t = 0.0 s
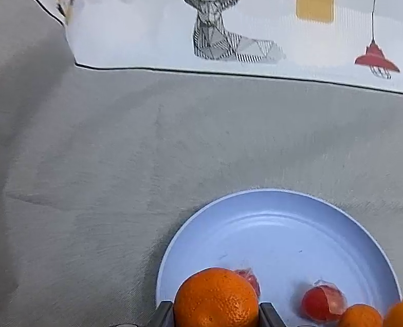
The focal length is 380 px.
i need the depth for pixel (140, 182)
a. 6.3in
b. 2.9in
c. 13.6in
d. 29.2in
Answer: c
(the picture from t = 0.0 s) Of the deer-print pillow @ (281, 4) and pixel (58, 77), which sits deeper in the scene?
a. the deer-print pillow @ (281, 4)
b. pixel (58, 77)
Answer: a
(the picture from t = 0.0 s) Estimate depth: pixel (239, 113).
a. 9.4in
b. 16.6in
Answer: b
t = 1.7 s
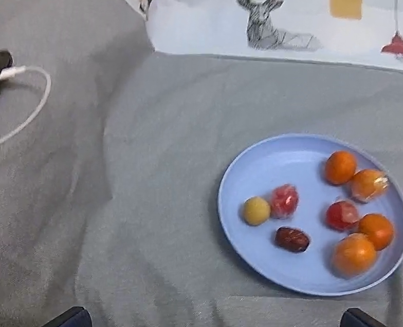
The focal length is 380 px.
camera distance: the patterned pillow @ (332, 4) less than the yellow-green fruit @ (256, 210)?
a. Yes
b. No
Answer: b
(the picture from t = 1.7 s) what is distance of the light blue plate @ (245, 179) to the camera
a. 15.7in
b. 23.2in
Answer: a
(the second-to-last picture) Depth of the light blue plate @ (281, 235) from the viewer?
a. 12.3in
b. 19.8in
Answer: a
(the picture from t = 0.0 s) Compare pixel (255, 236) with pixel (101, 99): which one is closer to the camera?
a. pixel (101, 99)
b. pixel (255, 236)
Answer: b
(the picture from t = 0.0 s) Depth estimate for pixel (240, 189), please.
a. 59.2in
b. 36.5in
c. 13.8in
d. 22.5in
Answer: c
